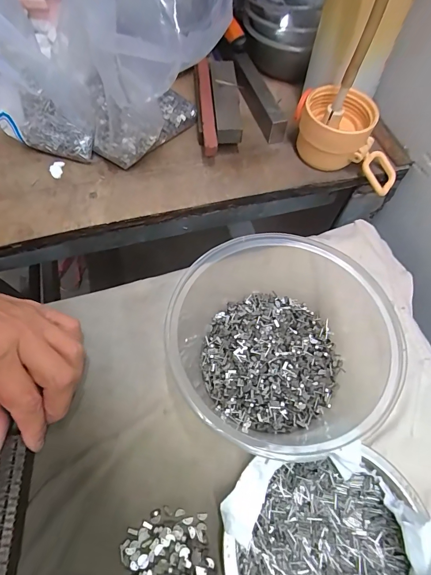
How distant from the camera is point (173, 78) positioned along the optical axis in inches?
11.63

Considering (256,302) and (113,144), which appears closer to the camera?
(256,302)

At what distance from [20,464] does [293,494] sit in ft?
0.58

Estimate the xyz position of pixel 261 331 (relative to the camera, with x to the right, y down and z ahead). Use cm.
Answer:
(3.5, 3.3, 25.8)

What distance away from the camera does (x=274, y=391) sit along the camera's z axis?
243mm

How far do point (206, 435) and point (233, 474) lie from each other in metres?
0.03

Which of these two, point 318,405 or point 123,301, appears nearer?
point 318,405

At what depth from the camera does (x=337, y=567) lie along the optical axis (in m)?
0.20

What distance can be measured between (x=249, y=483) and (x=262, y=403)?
0.169ft

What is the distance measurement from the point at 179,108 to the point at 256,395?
28.1cm

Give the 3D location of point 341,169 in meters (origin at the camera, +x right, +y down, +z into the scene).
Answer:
(0.122, -0.114, 0.333)

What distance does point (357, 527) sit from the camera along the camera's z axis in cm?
21.3

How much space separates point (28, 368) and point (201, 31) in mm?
264

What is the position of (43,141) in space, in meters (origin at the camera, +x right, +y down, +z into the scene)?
(-0.161, -0.137, 0.323)

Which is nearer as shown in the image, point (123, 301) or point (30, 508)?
point (30, 508)

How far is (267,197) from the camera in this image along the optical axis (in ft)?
1.08

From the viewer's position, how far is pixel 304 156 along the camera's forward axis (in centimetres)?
33.5

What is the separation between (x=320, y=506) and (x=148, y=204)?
0.864 ft

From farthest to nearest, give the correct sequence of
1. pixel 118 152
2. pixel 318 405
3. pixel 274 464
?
pixel 118 152, pixel 318 405, pixel 274 464

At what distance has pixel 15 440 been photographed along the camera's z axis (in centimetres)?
22.6

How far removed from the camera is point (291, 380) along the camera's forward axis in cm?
24.3

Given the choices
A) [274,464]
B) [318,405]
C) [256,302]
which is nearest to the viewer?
[274,464]

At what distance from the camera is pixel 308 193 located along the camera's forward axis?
335mm
